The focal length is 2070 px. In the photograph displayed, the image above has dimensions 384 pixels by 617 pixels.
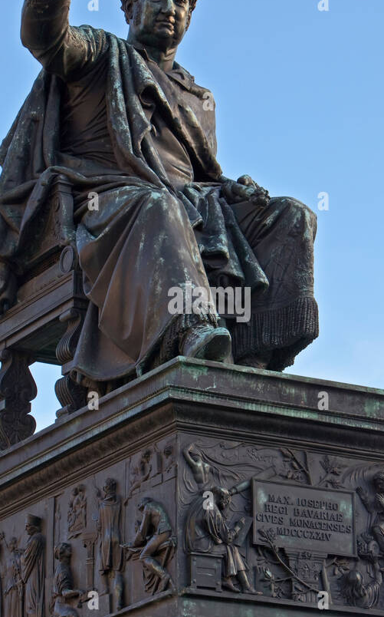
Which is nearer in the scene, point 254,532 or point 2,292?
point 254,532

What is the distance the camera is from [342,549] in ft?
42.3

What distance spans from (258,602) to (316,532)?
0.67 meters

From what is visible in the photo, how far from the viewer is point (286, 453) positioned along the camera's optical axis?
42.6 feet

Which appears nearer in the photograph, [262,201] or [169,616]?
[169,616]

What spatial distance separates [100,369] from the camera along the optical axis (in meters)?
13.7

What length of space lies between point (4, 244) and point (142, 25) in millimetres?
1927

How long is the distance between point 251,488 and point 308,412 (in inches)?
25.9

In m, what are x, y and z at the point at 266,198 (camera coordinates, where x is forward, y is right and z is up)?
(14.60, 0.52, 0.78)

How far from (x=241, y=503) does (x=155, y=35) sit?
13.4 ft

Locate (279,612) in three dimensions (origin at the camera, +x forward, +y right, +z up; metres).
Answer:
(12.54, 0.53, -1.84)

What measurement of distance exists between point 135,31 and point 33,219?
5.74 ft

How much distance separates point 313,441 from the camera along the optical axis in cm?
1308

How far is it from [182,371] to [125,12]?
12.6 feet

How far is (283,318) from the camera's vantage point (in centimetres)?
1425

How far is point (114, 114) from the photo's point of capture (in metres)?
14.5

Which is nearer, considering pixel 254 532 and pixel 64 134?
pixel 254 532

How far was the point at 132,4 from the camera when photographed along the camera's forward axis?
50.2 feet

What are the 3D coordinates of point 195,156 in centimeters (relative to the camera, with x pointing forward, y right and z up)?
(1504, 3, 110)

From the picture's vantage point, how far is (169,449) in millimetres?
12624

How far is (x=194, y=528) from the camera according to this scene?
12335 mm
